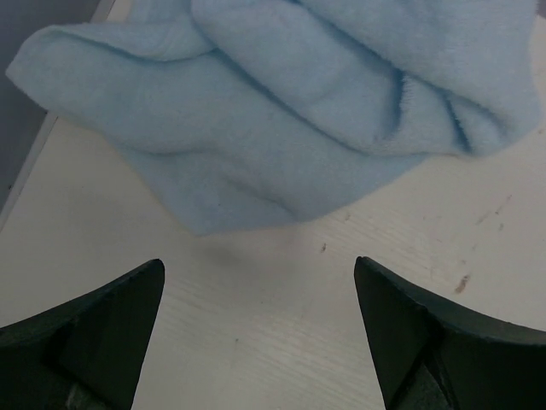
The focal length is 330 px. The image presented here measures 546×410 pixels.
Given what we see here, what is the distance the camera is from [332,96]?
0.683 ft

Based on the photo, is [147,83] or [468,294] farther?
[468,294]

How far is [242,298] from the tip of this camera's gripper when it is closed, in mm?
95

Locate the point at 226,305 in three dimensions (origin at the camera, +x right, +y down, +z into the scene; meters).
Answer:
(-0.036, 0.068, 0.233)

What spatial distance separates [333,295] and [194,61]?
18.7cm

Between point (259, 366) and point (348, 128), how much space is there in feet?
0.576

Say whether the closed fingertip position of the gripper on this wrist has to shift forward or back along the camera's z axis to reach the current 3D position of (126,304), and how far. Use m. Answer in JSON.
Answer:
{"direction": "back", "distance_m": 0.041}

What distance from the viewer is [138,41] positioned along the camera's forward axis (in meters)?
0.203

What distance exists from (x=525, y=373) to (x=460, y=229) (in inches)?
8.37

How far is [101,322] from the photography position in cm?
9.2

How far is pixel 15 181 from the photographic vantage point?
225mm

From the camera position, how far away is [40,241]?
22.4cm

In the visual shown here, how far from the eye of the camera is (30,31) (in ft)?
0.697

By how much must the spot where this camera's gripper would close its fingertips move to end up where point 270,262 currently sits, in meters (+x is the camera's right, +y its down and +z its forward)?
(0.002, 0.014, 0.085)

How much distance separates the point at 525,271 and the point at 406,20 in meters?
0.199

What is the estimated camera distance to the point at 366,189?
0.771ft

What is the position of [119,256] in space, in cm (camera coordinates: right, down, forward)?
(-11.0, 3.4, 22.7)

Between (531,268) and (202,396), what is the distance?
259mm

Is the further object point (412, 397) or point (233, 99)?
point (233, 99)

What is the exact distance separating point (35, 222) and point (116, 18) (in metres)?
0.148

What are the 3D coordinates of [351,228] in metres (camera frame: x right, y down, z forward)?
(0.052, 0.015, 0.236)

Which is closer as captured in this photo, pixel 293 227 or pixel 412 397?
pixel 412 397

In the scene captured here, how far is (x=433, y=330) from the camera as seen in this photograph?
0.255 ft

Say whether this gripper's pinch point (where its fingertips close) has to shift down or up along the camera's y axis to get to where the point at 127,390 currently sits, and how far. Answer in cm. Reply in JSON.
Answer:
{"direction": "down", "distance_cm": 3.6}

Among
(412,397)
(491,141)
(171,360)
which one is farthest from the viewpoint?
(171,360)

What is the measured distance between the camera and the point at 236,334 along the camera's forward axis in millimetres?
234

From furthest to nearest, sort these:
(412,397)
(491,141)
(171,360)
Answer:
(171,360)
(491,141)
(412,397)
